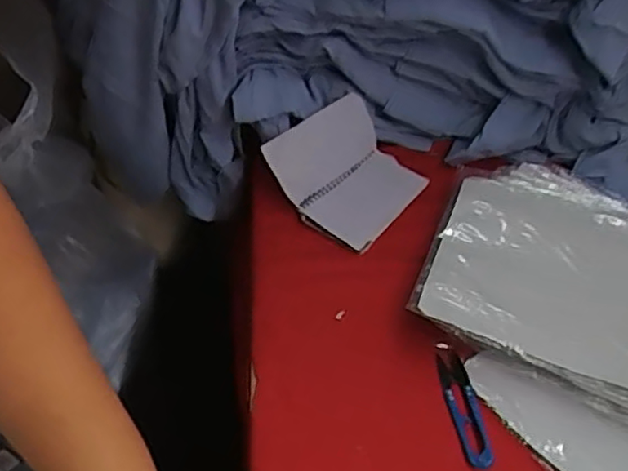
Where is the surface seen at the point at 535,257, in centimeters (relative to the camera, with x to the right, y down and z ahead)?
(21.6, 2.2, 63.0)

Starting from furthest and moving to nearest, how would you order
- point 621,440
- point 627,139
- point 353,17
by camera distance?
point 627,139, point 353,17, point 621,440

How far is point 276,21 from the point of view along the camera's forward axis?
2.184ft

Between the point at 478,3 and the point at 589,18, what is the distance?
4.65 inches

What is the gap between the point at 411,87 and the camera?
2.417 ft

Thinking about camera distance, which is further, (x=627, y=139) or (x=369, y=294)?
(x=627, y=139)

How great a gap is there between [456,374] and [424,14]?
36.0cm

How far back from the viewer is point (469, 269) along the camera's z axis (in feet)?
1.993

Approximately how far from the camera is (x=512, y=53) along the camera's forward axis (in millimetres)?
715

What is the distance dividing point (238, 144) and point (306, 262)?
18.0 cm

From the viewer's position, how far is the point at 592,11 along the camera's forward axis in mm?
667

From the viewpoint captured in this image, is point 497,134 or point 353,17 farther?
point 497,134

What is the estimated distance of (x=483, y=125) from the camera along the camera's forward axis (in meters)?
0.752

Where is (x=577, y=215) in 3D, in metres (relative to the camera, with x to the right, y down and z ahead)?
(0.274, -0.021, 0.671)

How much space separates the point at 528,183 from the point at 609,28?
17.4cm

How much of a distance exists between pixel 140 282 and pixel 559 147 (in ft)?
2.007

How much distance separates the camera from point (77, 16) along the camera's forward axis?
73.7 centimetres

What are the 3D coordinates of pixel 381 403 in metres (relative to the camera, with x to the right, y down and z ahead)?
(0.057, 0.142, 0.539)

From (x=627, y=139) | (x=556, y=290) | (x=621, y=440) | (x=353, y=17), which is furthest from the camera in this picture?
(x=627, y=139)

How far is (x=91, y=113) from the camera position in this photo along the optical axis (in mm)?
781

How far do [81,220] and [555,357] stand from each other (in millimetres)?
638

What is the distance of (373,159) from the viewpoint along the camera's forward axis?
2.447 feet

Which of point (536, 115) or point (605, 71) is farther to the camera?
point (536, 115)
